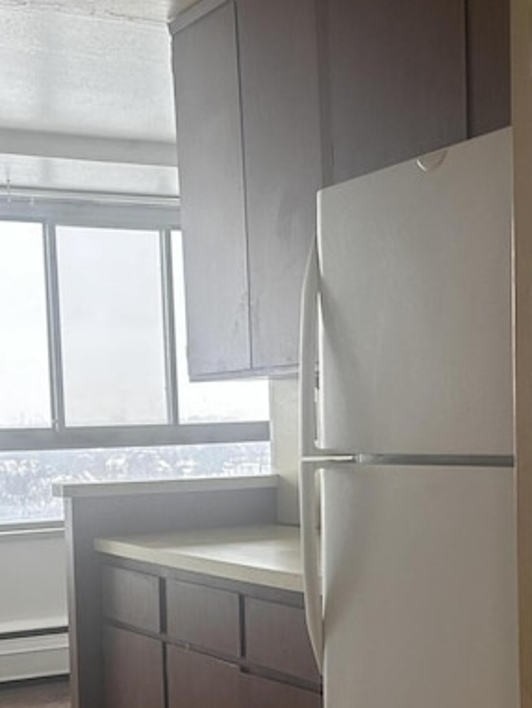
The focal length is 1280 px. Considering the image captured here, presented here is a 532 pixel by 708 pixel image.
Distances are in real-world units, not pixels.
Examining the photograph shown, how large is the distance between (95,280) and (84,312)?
0.59 ft

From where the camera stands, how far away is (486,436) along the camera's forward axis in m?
1.95

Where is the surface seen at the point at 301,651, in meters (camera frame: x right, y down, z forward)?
(0.08, 0.64, 2.69)

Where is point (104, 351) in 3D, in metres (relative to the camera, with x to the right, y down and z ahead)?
(-0.86, -0.01, 6.84)

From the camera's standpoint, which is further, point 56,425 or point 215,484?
point 56,425

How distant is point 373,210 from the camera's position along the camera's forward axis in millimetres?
2227

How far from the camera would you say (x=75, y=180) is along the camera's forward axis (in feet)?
20.7

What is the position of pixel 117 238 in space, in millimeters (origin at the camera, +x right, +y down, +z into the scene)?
(-792, -610, 6910)

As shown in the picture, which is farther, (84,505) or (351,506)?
(84,505)

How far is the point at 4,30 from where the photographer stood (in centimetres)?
412

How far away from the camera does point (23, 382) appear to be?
21.6 feet

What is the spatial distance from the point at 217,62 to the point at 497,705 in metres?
2.24

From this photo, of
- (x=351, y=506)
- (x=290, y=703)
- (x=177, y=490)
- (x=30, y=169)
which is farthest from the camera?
(x=30, y=169)

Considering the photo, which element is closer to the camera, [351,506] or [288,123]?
[351,506]

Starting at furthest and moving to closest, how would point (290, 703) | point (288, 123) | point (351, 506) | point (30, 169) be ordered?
point (30, 169) → point (288, 123) → point (290, 703) → point (351, 506)

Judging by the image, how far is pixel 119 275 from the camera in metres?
6.91

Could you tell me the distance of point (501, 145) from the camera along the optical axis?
1942 millimetres

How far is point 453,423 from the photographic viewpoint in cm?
203

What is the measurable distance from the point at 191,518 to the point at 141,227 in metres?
3.29

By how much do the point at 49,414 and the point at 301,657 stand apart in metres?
4.15

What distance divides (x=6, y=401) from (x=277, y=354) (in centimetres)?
342

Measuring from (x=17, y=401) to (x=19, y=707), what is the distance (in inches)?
65.3

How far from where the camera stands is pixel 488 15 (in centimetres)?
209
